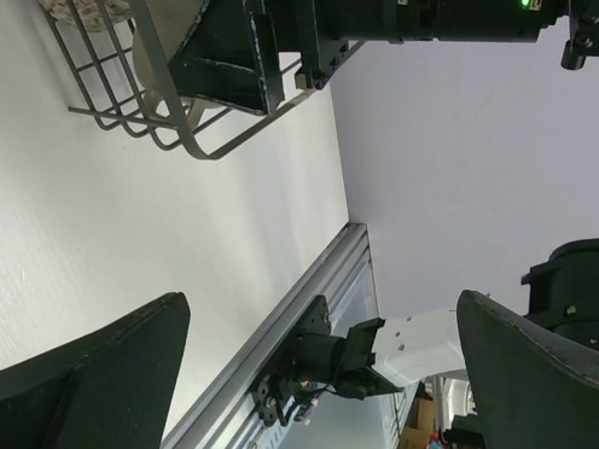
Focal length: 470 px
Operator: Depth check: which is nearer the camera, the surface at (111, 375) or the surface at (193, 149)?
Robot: surface at (111, 375)
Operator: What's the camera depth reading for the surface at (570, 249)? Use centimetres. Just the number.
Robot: 37.4
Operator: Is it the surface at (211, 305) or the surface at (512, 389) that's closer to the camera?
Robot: surface at (512, 389)
